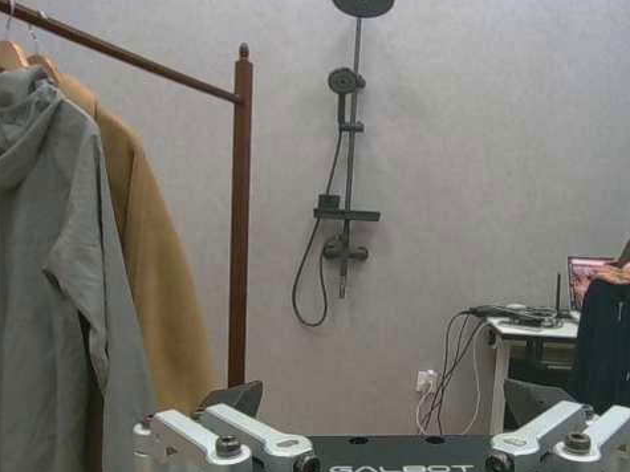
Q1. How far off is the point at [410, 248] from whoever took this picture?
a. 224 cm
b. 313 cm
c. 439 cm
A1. a. 224 cm

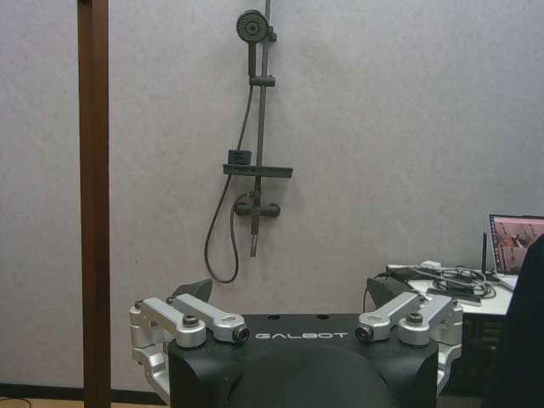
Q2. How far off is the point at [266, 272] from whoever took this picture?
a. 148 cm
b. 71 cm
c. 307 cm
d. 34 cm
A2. a. 148 cm

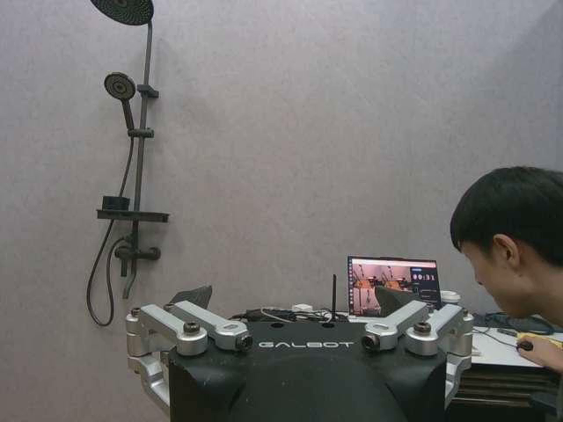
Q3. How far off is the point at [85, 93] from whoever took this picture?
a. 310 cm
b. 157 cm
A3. b. 157 cm

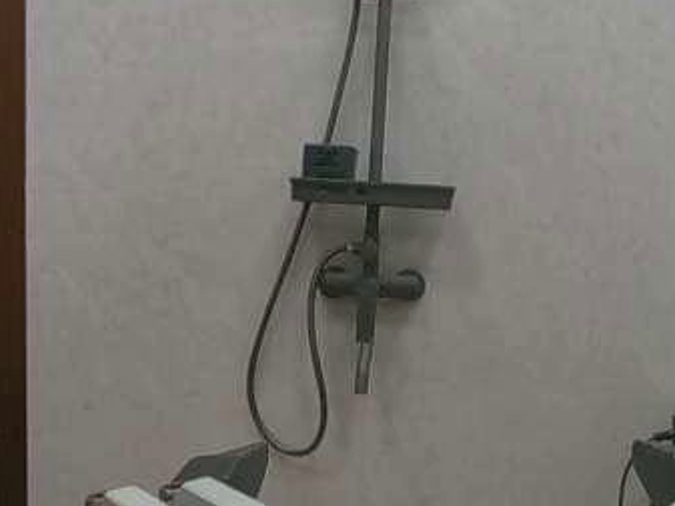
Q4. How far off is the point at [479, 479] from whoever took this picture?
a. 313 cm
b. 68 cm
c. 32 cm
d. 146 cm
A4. d. 146 cm

